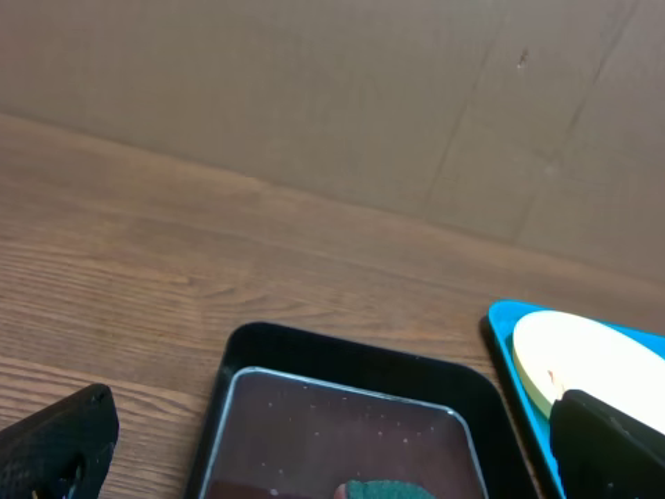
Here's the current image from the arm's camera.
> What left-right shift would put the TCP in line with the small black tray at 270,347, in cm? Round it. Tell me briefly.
Maybe 4 centimetres left.
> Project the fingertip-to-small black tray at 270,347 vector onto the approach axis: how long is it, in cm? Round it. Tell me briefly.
The small black tray at 270,347: 18 centimetres.
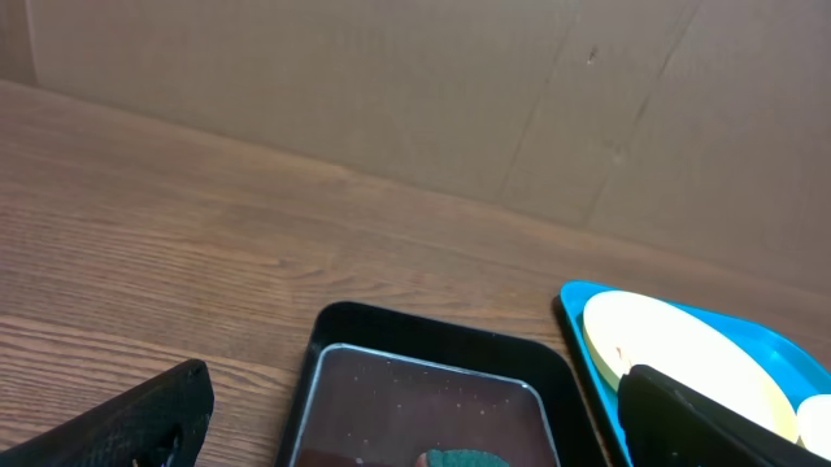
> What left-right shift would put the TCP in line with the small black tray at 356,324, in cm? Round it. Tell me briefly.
Maybe 4 centimetres left.
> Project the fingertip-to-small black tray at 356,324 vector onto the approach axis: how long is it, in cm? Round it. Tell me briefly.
The small black tray at 356,324: 18 centimetres.
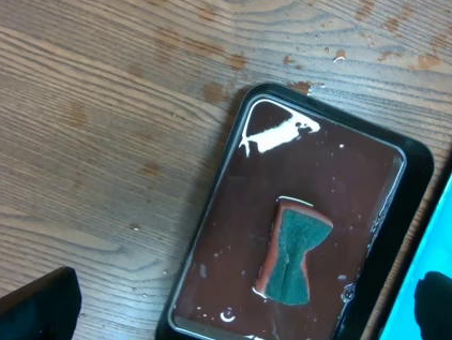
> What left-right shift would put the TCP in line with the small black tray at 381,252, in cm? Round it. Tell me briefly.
Maybe 13 centimetres right.
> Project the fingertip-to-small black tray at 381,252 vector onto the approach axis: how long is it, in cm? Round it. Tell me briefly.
The small black tray at 381,252: 20 centimetres.
